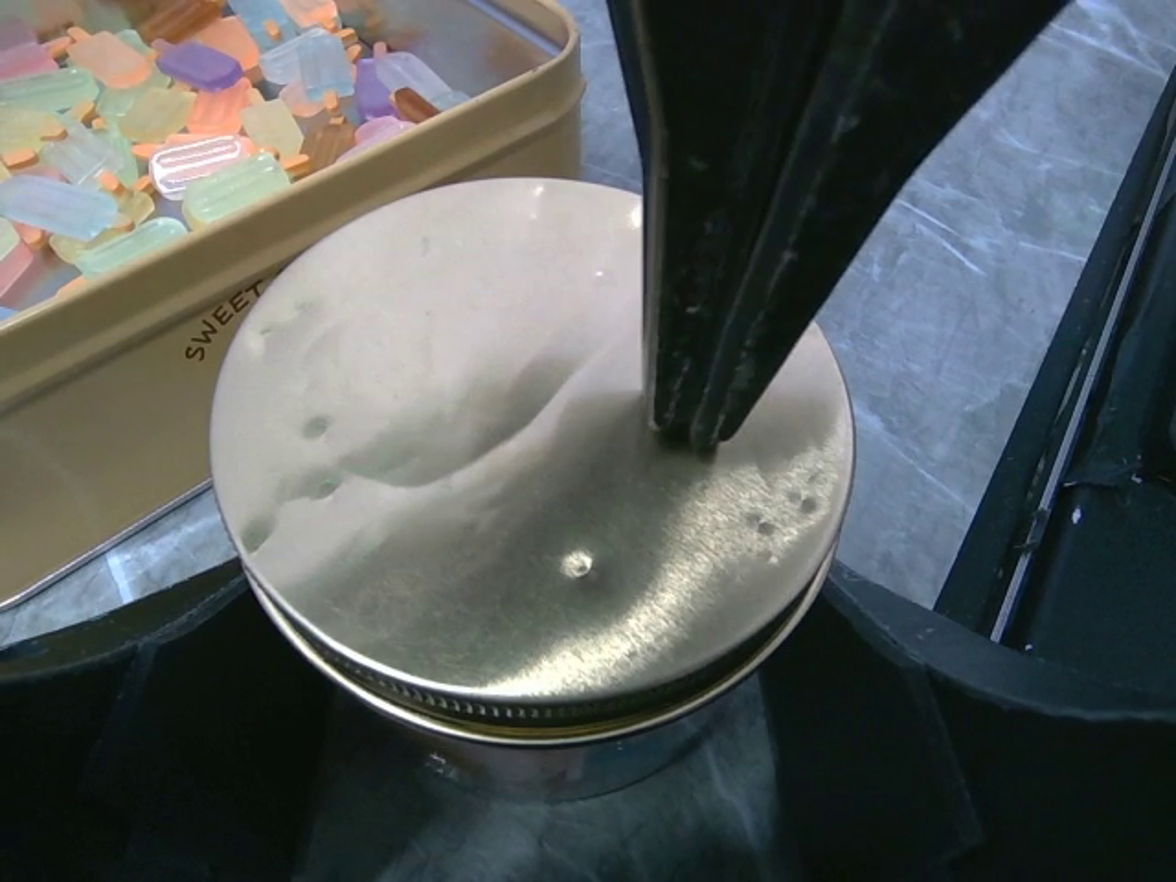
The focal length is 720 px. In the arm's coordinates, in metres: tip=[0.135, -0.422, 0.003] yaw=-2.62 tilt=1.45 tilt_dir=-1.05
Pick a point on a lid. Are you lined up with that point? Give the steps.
Lid: at (454, 500)
Going straight down, the gripper lands at: (556, 531)
Error right in the picture ≈ -0.010 m
Error up in the picture ≈ -0.027 m (measured in the arm's xy plane; from this camera angle, the point appears above the landing spot)
Picture right, in the arm's axes = (cos(yaw), sin(yaw)) = (cos(-2.62), sin(-2.62)) = (-0.867, -0.498)
Picture up, in the arm's axes = (-sin(yaw), cos(yaw)) = (0.498, -0.867)
Move = error right × picture right + error up × picture up = -0.010 × (-0.867, -0.498) + (-0.027) × (0.498, -0.867) = (-0.005, 0.028) m
Target = tip + move = (0.135, -0.422) + (-0.005, 0.028) = (0.130, -0.394) m
Distance to move = √((-0.005)² + 0.028²) = 0.028 m
Lined up (within 0.02 m)? 0.028 ≥ 0.02, so no
